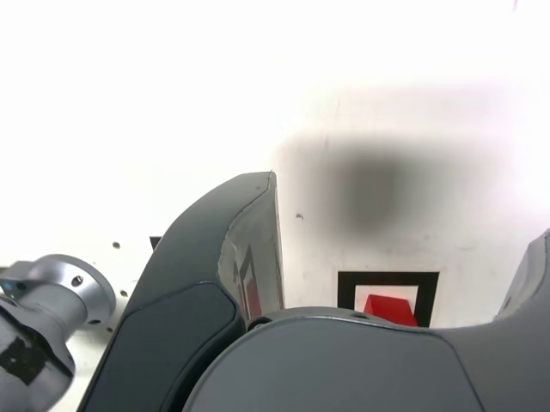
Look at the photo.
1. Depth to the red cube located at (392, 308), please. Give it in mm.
Roughly 334 millimeters from the viewpoint.
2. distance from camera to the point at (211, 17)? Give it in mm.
247 millimeters from the camera.
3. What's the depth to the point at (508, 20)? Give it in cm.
Looks like 22.7 centimeters.
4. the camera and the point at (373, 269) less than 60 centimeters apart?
yes
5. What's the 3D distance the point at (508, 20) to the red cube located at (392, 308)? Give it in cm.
I'd say 25.6 centimeters.
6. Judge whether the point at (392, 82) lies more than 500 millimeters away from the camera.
no
